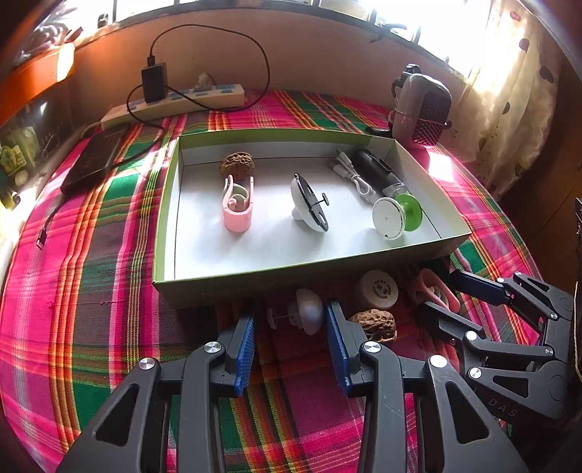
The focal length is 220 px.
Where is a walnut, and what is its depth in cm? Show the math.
Pixel: (239, 165)
Edge pixels: (220, 173), (253, 160)
Apparent size = sqrt((253 - 220)**2 + (173 - 160)**2) = 35 px
Actual size ~ 2.9 cm
Distance = focal length * actual size / apparent size = 220 * 2.9 / 35 = 18.2 cm
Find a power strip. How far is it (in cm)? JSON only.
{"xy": [217, 96], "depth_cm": 28.0}
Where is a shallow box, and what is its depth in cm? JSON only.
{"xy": [203, 263], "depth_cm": 13.7}
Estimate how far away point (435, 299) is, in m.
0.128
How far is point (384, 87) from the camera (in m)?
0.423
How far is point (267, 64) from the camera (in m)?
0.276
